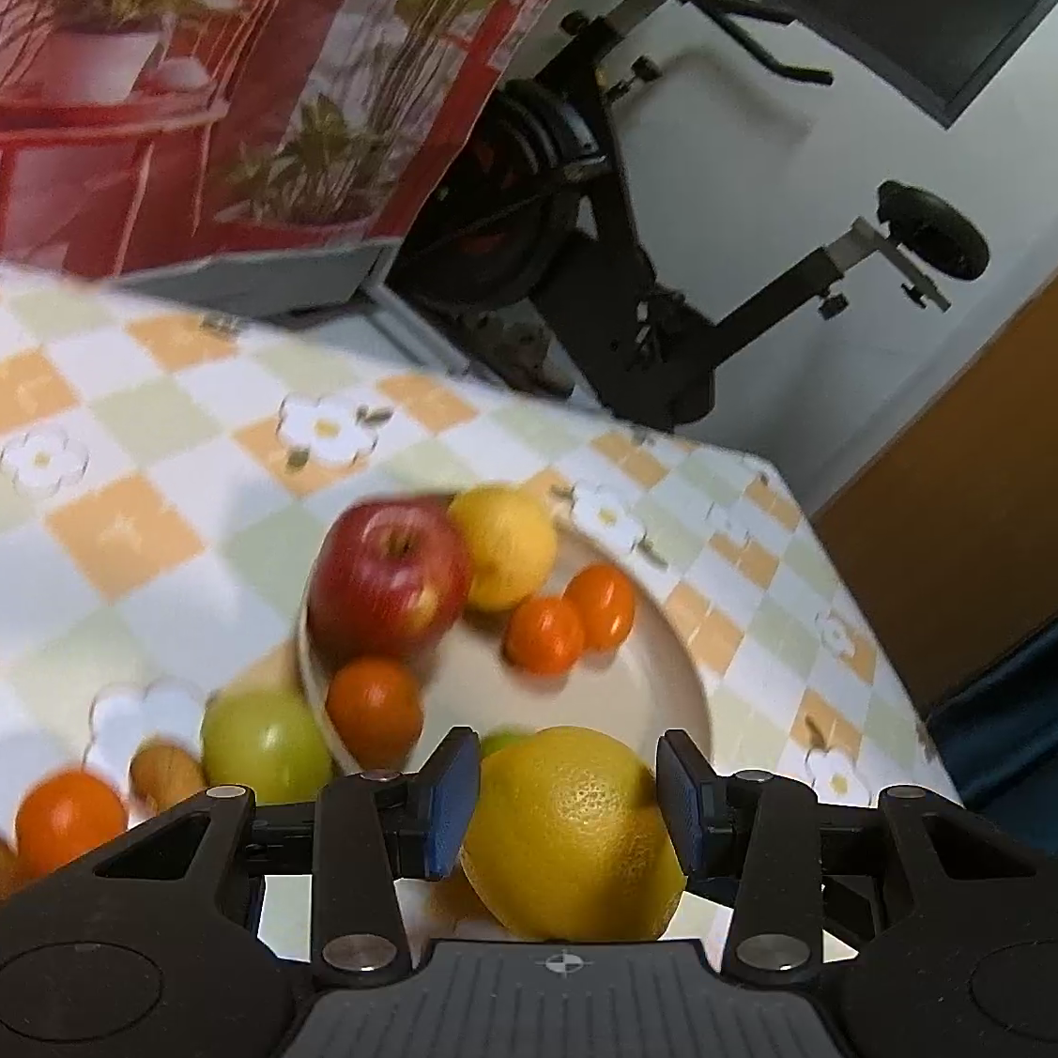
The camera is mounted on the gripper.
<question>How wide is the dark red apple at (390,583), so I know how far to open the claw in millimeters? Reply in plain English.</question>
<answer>I'd say 59 millimeters.</answer>
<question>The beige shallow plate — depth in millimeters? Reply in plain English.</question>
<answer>About 346 millimeters from the camera.</answer>
